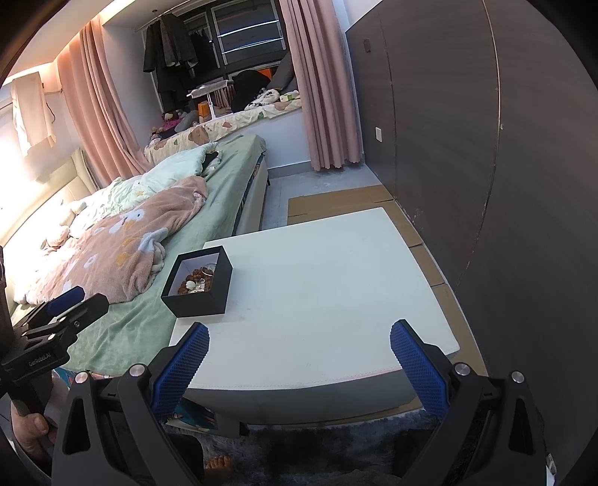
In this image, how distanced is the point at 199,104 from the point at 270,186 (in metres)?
1.028

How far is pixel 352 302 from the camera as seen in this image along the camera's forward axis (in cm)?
34.1

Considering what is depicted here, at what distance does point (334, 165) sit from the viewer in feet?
5.774

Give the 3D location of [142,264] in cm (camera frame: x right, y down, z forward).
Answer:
(-38.7, 2.0, 47.5)

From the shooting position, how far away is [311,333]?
0.317 metres

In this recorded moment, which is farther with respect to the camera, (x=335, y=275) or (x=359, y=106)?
(x=359, y=106)

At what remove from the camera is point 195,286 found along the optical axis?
398 mm

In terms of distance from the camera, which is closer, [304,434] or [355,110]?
[304,434]

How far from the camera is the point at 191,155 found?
0.999 metres

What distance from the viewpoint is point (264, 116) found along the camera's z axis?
5.228 feet

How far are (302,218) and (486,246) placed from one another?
103.8 centimetres

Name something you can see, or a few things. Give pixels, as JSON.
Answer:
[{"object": "bed", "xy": [45, 232]}]

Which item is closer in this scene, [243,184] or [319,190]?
[243,184]

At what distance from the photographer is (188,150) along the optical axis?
1.078 m

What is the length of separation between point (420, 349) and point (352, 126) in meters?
1.852

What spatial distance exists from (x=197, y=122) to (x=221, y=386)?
2.584 meters

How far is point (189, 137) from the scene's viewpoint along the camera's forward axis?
1651mm

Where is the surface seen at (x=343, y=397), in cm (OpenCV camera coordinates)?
(7.0, 22.0, 30.6)
